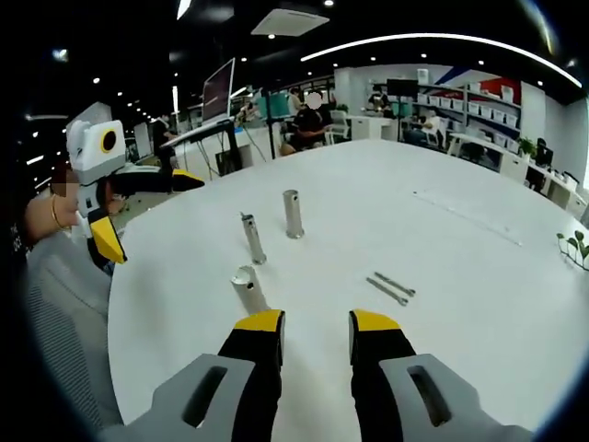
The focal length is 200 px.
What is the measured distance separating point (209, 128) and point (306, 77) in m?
5.650

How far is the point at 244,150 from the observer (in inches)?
78.32

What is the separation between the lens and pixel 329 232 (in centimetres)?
27.6

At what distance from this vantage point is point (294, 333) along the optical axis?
154mm

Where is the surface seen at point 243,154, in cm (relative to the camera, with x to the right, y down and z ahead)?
(-71.2, -80.0, 201.9)

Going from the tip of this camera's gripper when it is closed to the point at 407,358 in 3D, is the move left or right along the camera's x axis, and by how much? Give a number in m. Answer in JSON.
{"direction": "right", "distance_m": 0.031}

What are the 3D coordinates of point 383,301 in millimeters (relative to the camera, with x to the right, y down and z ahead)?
(76, 76, 173)

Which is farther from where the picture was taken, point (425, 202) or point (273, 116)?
point (273, 116)

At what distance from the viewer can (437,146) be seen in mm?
3243

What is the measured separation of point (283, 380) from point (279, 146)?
2.300m

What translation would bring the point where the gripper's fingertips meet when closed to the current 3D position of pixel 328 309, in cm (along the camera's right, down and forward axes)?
(1.6, 1.9, 4.7)

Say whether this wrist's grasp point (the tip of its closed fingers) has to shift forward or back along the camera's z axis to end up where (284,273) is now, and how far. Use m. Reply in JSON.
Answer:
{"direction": "forward", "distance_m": 0.091}

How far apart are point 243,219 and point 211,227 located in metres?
0.151

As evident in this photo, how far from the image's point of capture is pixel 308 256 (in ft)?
0.783

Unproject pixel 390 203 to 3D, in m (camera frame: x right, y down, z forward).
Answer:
(0.155, -0.041, 0.335)

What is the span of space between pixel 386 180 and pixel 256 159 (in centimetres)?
188.9

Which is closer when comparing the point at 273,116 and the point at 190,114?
the point at 273,116

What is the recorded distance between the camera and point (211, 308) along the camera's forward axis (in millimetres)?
177

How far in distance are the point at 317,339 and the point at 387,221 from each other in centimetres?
21.0

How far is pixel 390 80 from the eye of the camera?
2785mm

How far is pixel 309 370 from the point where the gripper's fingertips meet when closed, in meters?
0.053

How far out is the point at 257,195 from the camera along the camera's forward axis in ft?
1.331

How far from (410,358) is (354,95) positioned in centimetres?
613.5

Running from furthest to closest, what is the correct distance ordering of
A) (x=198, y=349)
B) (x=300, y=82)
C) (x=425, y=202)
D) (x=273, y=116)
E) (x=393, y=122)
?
(x=300, y=82), (x=393, y=122), (x=273, y=116), (x=425, y=202), (x=198, y=349)

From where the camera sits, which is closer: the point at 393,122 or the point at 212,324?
the point at 212,324

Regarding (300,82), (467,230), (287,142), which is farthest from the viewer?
(300,82)

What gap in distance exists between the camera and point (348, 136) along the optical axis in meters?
3.390
